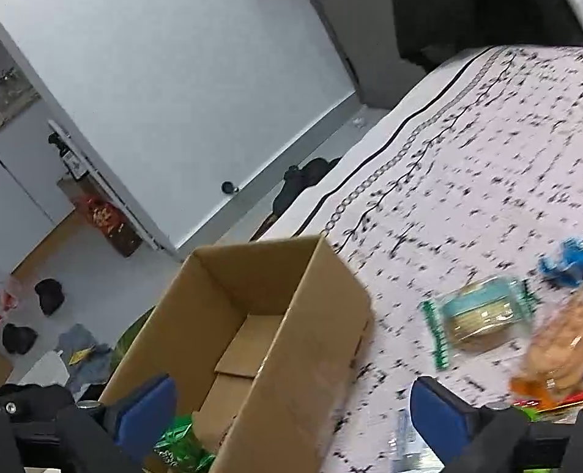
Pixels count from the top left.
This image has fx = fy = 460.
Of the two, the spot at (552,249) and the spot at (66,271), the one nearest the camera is the spot at (552,249).
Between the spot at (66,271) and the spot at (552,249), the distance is 2126 mm.
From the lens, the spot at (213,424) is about 375 mm away.
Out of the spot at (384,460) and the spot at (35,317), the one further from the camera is the spot at (35,317).
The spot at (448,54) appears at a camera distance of 644 mm.
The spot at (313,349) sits 295 mm from the camera.
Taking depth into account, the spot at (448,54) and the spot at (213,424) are 612 mm apart.
